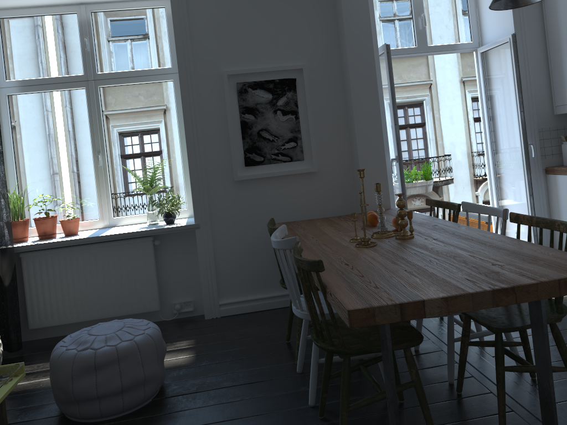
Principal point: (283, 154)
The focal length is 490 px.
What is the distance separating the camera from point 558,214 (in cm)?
421

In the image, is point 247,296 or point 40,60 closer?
point 247,296

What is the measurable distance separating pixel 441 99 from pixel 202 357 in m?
11.2

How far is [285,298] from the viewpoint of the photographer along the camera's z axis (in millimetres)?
3981

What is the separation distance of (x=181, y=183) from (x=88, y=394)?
2.17 meters

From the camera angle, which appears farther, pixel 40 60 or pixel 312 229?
pixel 40 60

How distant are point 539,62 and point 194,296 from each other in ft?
11.9

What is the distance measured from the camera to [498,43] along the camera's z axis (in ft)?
14.4

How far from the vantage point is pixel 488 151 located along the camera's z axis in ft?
15.5

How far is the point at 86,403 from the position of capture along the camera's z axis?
2451mm

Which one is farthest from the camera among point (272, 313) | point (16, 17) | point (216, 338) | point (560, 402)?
point (16, 17)

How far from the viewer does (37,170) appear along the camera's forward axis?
422cm

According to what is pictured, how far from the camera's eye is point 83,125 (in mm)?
4274

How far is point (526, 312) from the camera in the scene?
7.00 feet

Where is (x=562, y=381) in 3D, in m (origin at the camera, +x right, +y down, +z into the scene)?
(1.36, 1.10, 2.37)

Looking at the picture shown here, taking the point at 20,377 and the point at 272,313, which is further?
the point at 272,313

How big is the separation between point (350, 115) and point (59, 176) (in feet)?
8.40

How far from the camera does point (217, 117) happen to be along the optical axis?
12.9ft

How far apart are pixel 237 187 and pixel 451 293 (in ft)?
8.17

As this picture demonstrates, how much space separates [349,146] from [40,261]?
261 centimetres

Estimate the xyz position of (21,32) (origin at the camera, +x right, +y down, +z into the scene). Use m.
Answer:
(-2.26, -1.05, 4.22)

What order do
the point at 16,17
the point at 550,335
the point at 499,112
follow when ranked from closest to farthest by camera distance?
the point at 550,335
the point at 16,17
the point at 499,112

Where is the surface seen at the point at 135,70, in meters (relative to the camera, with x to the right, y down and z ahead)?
(-1.32, -0.75, 4.33)
